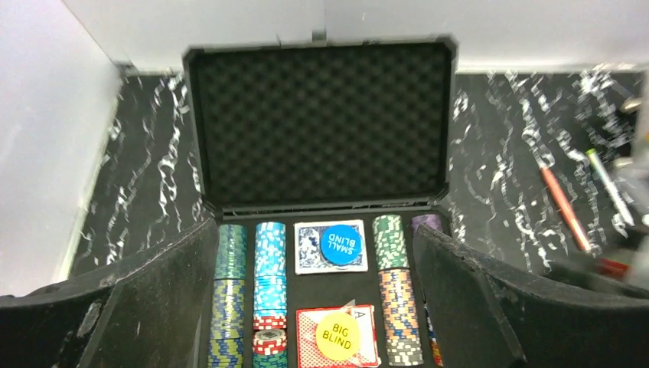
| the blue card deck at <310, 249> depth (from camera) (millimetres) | 422 |
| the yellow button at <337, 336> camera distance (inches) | 14.4 |
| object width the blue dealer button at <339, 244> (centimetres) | 5.1 |
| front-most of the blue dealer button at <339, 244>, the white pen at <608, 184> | blue dealer button |
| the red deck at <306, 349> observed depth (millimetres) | 375 |
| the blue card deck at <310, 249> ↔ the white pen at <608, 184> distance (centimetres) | 47.5 |
